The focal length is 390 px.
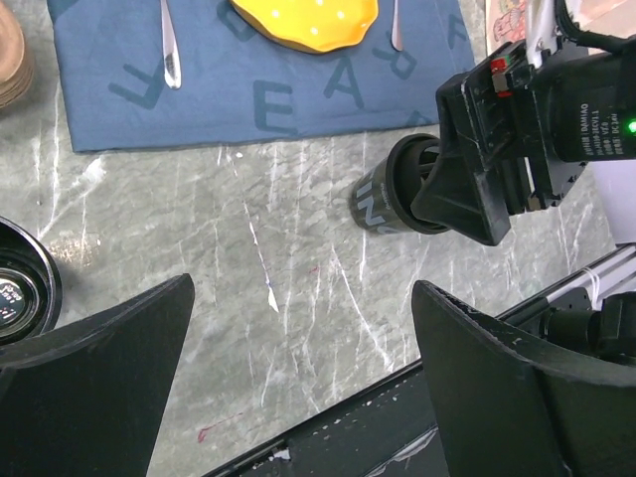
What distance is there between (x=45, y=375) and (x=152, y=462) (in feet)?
0.930

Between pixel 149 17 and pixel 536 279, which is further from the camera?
pixel 536 279

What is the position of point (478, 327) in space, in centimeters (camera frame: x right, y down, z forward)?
(4.0, 2.1, 9.5)

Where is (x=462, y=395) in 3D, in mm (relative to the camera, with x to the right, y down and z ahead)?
(37, 39, 98)

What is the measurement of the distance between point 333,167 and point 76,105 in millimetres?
236

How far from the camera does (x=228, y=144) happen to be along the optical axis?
362 mm

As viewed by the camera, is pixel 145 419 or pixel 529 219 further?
pixel 529 219

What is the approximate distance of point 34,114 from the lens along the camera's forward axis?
0.975 feet

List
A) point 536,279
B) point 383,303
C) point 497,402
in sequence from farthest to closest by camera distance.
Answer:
point 536,279 → point 383,303 → point 497,402

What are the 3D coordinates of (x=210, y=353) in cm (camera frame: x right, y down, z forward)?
(-9.0, 9.5, 32.9)

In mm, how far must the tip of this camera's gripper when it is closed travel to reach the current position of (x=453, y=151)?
134

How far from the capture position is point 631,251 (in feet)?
2.157

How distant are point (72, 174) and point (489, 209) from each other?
0.304 metres

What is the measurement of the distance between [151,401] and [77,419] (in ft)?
0.119

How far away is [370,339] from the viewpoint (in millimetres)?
401

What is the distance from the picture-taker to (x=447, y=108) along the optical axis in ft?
0.673

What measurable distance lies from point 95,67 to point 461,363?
1.151ft

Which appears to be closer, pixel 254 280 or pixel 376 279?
pixel 254 280

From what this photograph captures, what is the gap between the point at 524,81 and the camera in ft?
0.632

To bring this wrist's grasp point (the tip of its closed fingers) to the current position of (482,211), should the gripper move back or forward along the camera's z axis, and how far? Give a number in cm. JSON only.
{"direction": "forward", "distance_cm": 7.7}

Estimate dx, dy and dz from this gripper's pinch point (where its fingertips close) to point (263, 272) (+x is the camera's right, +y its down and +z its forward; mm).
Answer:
(-43, 12, 212)

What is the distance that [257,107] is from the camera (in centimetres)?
37.8

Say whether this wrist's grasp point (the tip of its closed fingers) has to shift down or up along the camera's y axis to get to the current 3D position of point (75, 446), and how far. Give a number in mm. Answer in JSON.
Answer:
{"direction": "down", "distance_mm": 24}

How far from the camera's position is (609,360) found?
423 millimetres

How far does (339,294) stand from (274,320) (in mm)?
73

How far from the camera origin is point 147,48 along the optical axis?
13.23 inches

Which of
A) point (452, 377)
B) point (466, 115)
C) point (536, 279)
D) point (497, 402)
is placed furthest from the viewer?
point (536, 279)
